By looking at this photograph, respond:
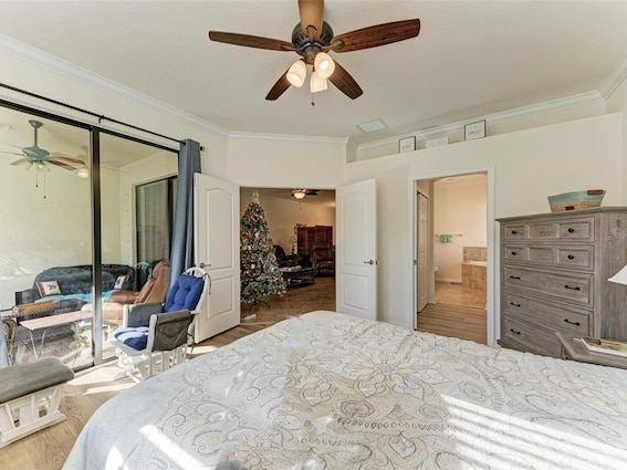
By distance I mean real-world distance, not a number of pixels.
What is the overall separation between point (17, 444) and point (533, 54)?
15.6 feet

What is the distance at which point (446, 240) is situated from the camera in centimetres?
795

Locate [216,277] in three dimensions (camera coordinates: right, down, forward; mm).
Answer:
(-1312, 564, 3554)

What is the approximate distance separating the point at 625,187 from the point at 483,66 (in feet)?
5.76

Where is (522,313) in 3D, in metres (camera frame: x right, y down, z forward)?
(1.95, 0.74, 2.66)

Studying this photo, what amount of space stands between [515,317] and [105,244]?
4.20 metres

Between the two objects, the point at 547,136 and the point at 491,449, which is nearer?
the point at 491,449

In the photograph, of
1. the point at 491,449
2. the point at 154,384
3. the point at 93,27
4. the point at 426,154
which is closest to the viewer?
the point at 491,449

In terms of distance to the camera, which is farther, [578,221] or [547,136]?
[547,136]

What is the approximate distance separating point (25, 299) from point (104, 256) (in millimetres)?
674

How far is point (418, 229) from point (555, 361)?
3.22m

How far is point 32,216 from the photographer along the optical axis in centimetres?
230

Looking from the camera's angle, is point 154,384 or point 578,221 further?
point 578,221

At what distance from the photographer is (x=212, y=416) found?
0.90 metres

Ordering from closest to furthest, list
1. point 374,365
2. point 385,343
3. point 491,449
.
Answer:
1. point 491,449
2. point 374,365
3. point 385,343

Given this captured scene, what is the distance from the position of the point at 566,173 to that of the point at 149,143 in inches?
179

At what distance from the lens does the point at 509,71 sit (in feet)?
8.59

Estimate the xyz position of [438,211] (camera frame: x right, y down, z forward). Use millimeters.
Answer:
(3628, -675, 8157)

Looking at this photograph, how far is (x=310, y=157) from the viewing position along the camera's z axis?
164 inches

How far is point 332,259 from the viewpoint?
893 centimetres

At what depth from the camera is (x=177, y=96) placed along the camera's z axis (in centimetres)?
290

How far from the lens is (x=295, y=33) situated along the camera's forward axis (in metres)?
1.72

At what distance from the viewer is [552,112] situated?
10.7ft
